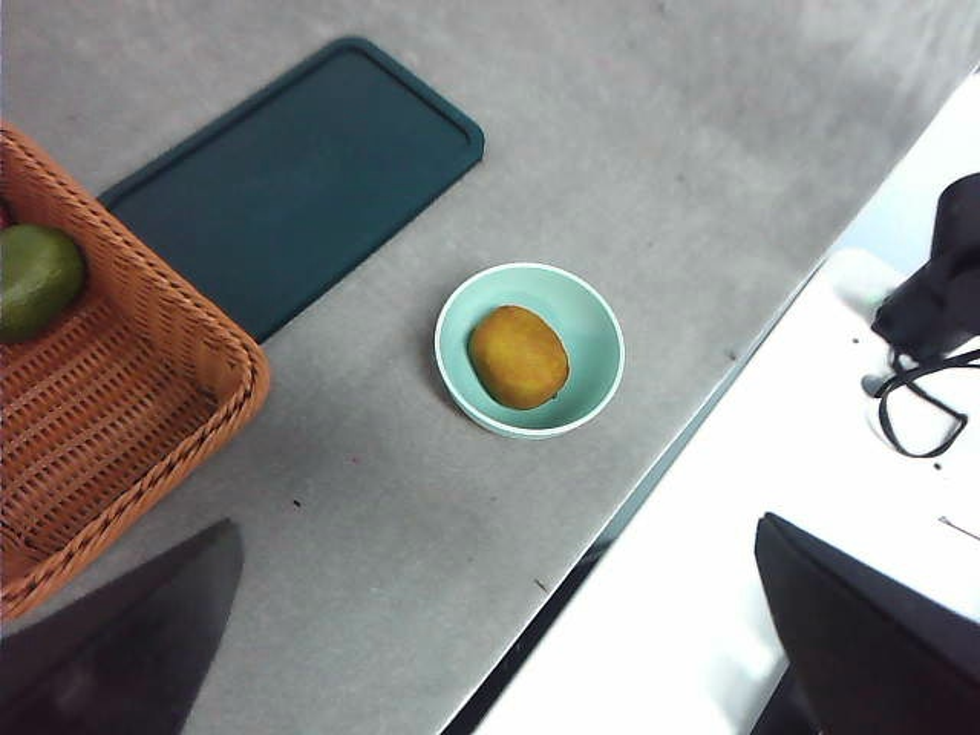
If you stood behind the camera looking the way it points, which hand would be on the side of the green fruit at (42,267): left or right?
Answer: left
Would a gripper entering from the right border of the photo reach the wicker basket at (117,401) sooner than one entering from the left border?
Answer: no
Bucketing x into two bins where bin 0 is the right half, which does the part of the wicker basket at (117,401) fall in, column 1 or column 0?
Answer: column 1
